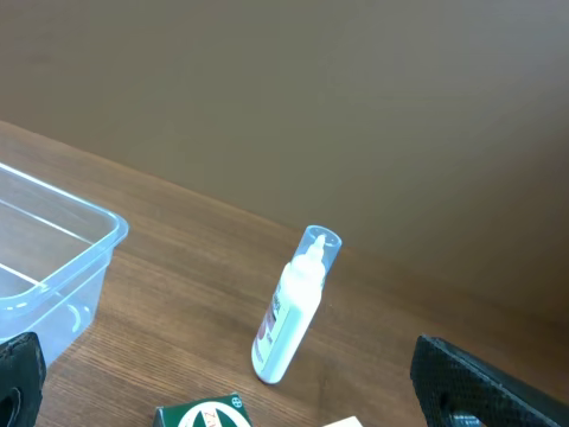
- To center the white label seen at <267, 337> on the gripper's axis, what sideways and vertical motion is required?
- right by 2.3 centimetres and down by 16.0 centimetres
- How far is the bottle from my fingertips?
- around 21.1 centimetres
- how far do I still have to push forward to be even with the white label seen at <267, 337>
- around 18.0 centimetres
